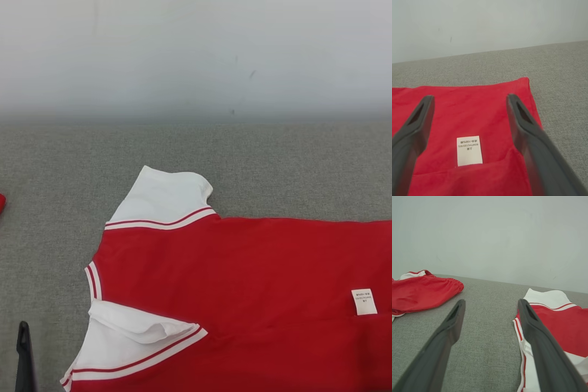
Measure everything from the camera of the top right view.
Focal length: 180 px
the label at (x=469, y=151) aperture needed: 2.5 centimeters.
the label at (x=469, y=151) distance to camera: 19.5 centimeters.
